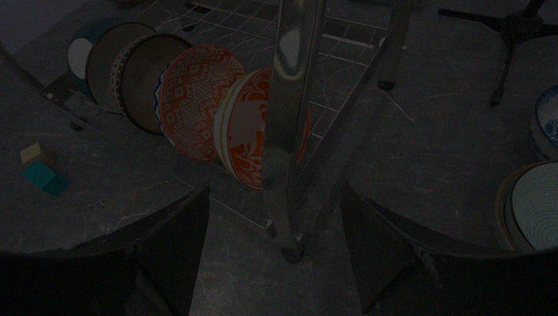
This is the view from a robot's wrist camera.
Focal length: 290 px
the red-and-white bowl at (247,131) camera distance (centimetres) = 23.6
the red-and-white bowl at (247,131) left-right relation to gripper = left
